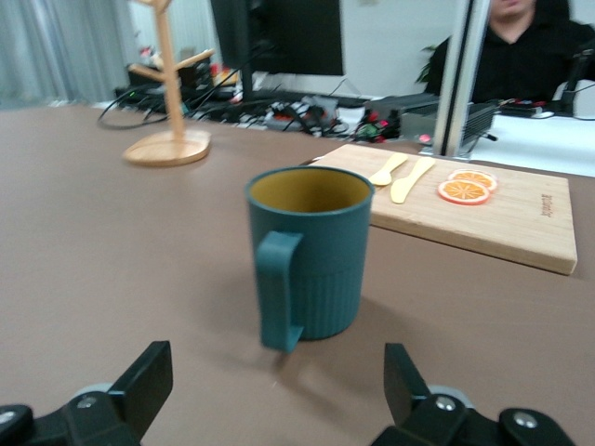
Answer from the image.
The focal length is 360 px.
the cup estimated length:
4.7 inches.
